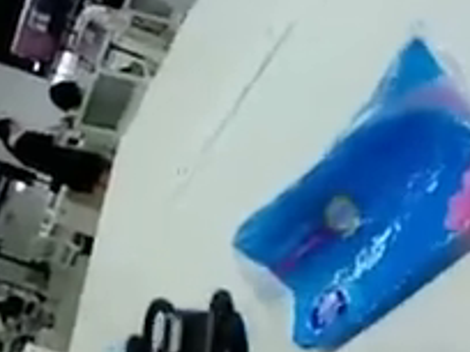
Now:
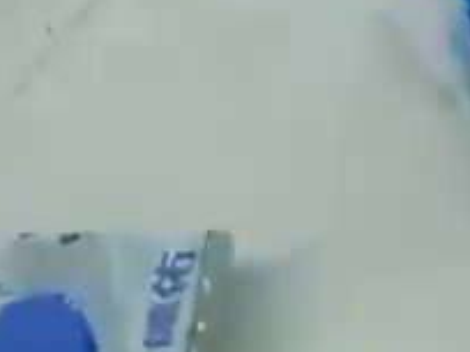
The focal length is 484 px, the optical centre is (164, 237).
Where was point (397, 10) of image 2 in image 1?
hidden
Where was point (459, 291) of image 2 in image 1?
[289, 344]
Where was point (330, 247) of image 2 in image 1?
[261, 324]
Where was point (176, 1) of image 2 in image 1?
[236, 173]
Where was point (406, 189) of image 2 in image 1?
[285, 300]
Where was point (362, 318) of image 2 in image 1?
out of view
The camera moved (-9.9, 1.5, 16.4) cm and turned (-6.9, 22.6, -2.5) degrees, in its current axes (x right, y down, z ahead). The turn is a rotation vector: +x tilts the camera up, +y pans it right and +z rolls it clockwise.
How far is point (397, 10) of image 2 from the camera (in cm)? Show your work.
Same point in image 1: hidden, so can't triangulate
Depth ≈ 12.1 cm
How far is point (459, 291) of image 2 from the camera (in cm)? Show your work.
Same point in image 1: (289, 344)
Lens distortion: too large to triangulate
Depth ≈ 8.9 cm
